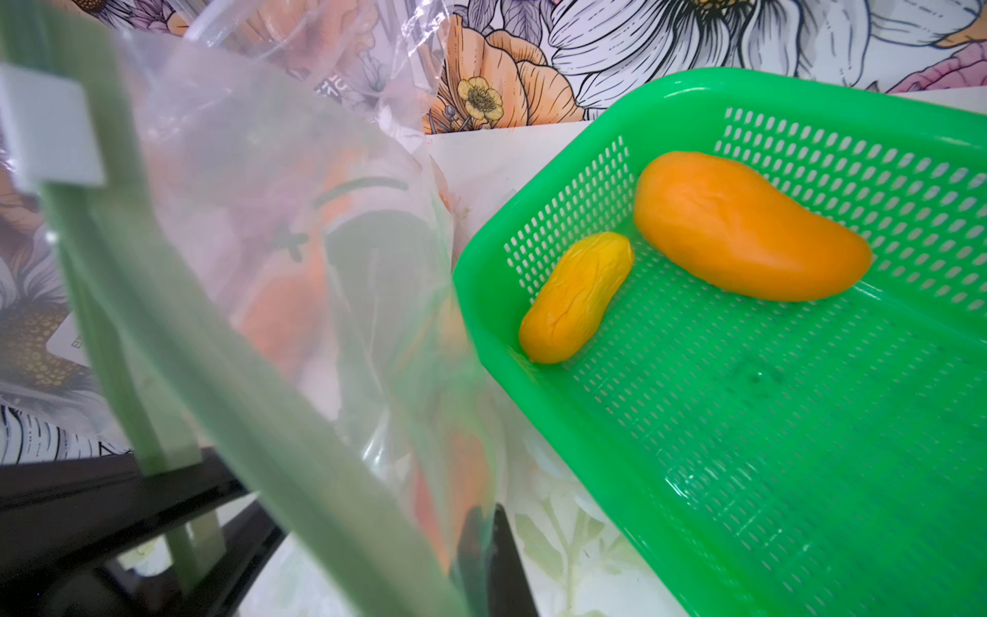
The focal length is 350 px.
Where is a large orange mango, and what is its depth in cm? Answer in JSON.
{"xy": [748, 229], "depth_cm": 22.3}
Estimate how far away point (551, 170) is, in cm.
26.9
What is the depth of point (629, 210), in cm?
31.8
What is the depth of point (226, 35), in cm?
19.8
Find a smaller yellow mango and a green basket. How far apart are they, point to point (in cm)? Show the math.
Smaller yellow mango: pixel (577, 296), depth ≈ 26.3 cm
Green basket: pixel (802, 453), depth ≈ 21.1 cm
Difference across the image ≈ 15.5 cm
Depth difference = 26.3 − 21.1 = 5.2 cm
Straight-line distance = √(difference across the image² + depth difference²) = √(15.5² + 5.2²) = 16.3 cm
